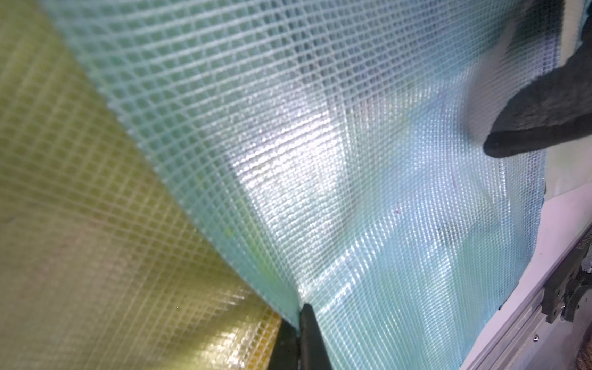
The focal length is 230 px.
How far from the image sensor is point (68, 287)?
67 millimetres

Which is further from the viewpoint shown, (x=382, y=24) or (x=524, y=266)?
(x=524, y=266)

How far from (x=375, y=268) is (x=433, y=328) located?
0.279ft

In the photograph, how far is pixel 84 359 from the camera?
7.6cm

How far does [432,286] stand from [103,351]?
16.5 cm

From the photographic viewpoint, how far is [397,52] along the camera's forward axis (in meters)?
0.088

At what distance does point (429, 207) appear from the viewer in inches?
5.01

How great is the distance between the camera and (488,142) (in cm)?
12.2

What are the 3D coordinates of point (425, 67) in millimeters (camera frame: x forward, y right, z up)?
(98, 55, 47)

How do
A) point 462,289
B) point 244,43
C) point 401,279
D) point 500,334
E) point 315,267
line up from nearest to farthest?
point 244,43 → point 315,267 → point 401,279 → point 462,289 → point 500,334

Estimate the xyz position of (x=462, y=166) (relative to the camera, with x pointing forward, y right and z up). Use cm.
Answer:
(13.3, 9.7, 1.0)

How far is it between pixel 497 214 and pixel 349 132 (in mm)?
156

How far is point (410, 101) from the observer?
99 mm

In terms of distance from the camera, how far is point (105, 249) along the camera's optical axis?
69 millimetres

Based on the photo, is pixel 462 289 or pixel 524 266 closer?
pixel 462 289

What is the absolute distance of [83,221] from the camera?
0.207 ft

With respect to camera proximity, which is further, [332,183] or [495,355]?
[495,355]

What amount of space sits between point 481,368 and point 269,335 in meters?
0.284

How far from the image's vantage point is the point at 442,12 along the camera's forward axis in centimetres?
9.4

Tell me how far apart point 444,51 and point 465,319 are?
0.594 feet

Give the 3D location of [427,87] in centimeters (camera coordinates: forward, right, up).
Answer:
(10.2, 5.9, 4.1)

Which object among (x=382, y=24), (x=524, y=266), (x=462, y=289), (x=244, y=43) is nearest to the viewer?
(x=244, y=43)
